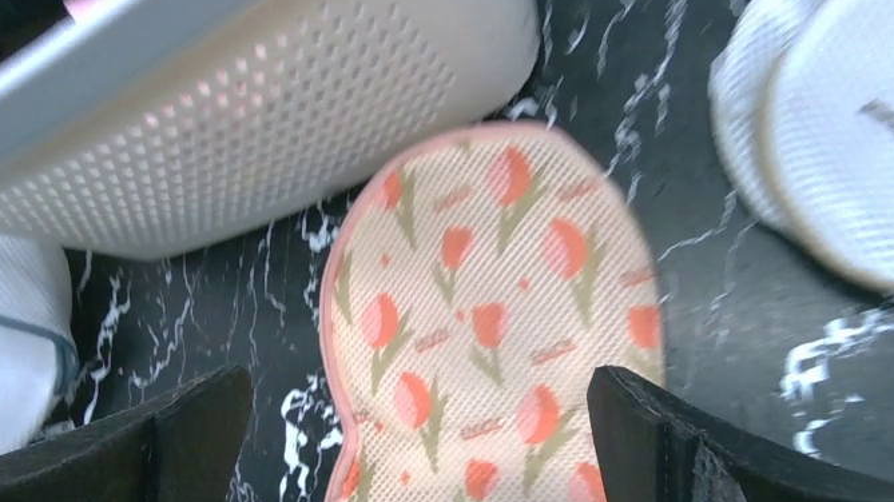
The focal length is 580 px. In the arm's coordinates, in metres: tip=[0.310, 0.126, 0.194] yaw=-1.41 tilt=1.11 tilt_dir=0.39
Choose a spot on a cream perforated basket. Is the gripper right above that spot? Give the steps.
Cream perforated basket: pixel (214, 103)
Where the gripper would land: (551, 393)
Offset right in the image ≈ -0.114 m
Offset up in the image ≈ 0.121 m
Image right, in the arm's axes = (cos(yaw), sin(yaw)) = (cos(-1.41), sin(-1.41)) = (0.160, -0.987)
Image up, in the arm's axes = (-sin(yaw), cos(yaw)) = (0.987, 0.160)
Move = offset right × image right + offset up × image up = -0.114 × (0.160, -0.987) + 0.121 × (0.987, 0.160) = (0.101, 0.132) m
Target = tip + move = (0.310, 0.126) + (0.101, 0.132) = (0.411, 0.258) m
Distance to move = √(0.101² + 0.132²) = 0.166 m
Lined up (within 0.02 m)? 0.166 ≥ 0.02, so no
